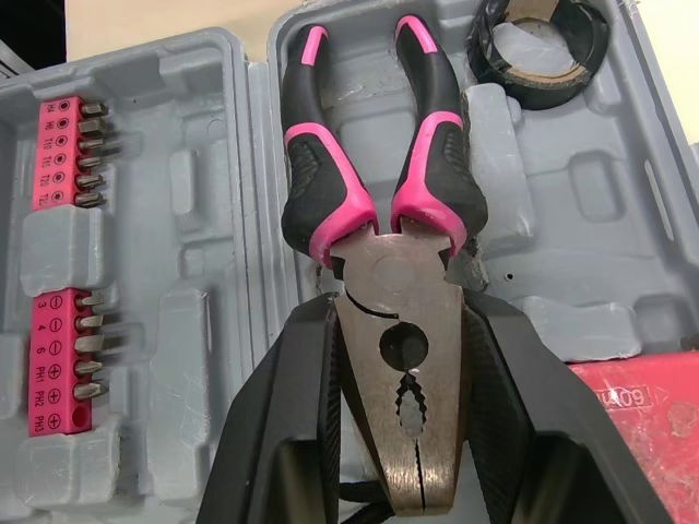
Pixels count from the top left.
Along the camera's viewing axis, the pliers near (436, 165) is 10 centimetres out.
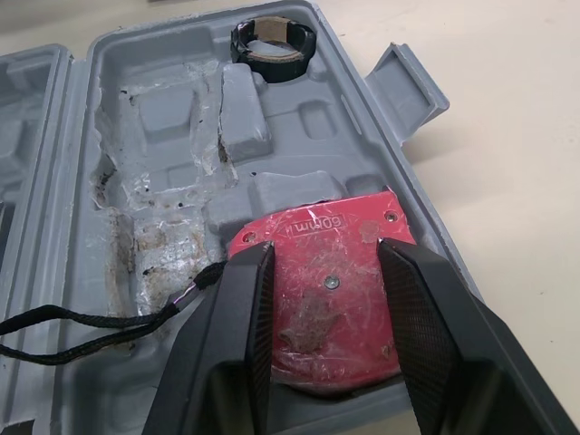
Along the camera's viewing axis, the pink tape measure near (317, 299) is 10 centimetres out.
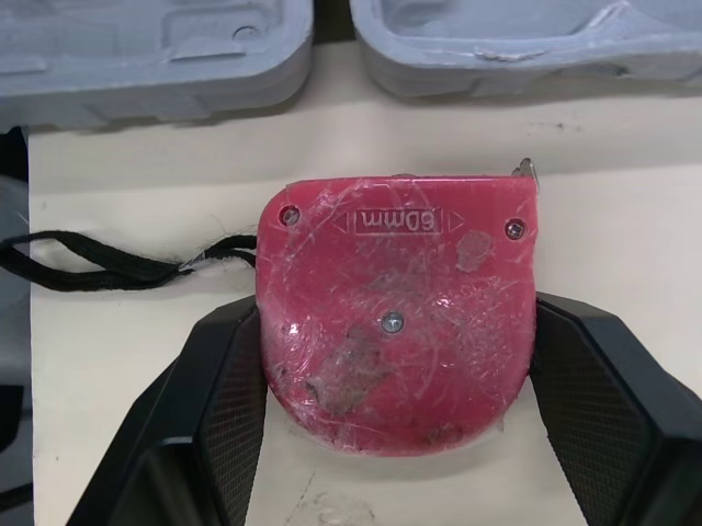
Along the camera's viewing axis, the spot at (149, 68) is 9 centimetres out.
